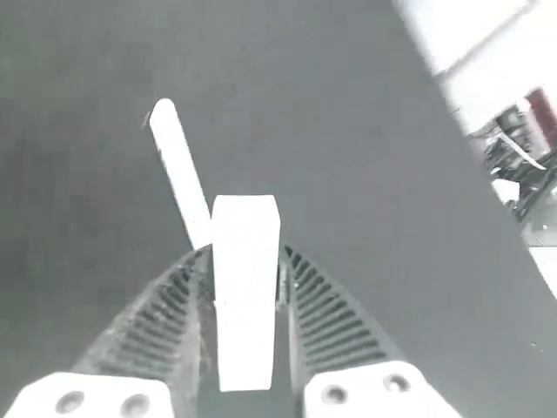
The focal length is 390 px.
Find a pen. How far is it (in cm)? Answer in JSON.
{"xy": [178, 170], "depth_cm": 23.9}
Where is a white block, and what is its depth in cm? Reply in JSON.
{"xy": [245, 305], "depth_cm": 12.6}
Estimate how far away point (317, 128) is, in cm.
28.1
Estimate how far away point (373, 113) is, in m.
0.302
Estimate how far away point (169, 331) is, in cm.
9.5
